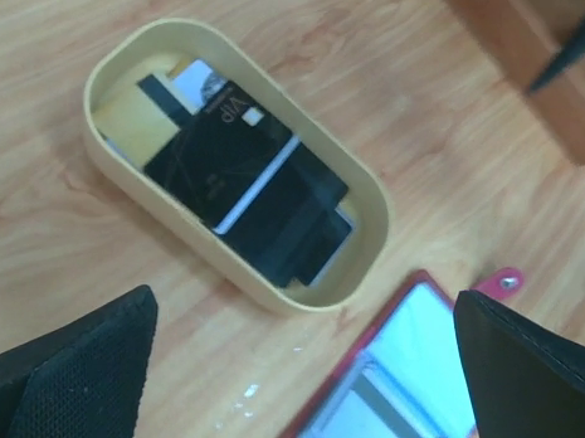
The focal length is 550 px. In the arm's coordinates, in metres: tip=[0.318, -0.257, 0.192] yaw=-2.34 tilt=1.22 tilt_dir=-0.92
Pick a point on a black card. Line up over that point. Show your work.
Black card: at (210, 165)
Going straight down, the gripper lands at: (183, 344)
Error right in the image ≈ 0.002 m
Error up in the image ≈ 0.103 m
Image right, in the arm's axes = (cos(yaw), sin(yaw)) = (cos(-2.34), sin(-2.34)) = (-0.696, -0.718)
Image up, in the arm's axes = (-sin(yaw), cos(yaw)) = (0.718, -0.696)
Move = error right × image right + error up × image up = 0.002 × (-0.696, -0.718) + 0.103 × (0.718, -0.696) = (0.073, -0.073) m
New position = tip + move = (0.318, -0.257) + (0.073, -0.073) = (0.391, -0.330) m
Length of the move = √(0.073² + (-0.073)²) = 0.103 m
Lined up before moving (within 0.02 m)? 0.103 ≥ 0.02, so no
